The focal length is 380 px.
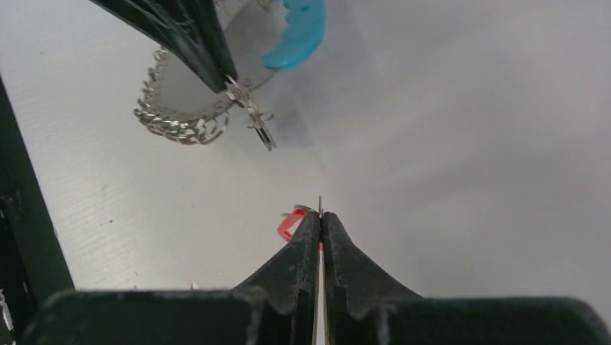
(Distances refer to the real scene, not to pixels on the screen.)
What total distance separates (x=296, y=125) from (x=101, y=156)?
0.472 feet

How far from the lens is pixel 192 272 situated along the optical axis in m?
0.265

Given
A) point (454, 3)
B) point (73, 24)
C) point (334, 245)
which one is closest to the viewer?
point (334, 245)

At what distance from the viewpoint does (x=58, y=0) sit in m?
0.308

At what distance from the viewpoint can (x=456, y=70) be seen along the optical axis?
0.314 meters

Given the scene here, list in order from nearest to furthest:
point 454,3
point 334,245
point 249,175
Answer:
1. point 334,245
2. point 249,175
3. point 454,3

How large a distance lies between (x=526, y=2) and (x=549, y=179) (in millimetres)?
167

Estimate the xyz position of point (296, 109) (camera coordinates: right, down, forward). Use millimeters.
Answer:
(-6, -49, 297)

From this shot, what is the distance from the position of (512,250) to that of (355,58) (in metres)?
0.196

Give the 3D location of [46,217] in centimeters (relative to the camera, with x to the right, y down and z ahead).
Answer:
(-18.6, 3.2, 27.9)

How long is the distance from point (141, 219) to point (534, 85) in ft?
1.092

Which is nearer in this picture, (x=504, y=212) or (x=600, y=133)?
(x=504, y=212)

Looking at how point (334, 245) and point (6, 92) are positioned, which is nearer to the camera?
point (334, 245)

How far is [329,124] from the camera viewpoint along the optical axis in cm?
29.6

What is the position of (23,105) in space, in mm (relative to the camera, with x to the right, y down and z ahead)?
(-207, -49, 287)

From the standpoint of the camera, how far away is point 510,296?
0.889 feet

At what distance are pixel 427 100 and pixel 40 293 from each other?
0.320 meters

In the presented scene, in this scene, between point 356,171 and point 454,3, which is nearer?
point 356,171

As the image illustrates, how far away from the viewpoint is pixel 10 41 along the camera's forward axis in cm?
29.8

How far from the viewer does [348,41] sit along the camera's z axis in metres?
0.315

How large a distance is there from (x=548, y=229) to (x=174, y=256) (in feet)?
0.925

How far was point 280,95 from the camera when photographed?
11.80 inches

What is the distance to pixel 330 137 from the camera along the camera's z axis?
29.3cm
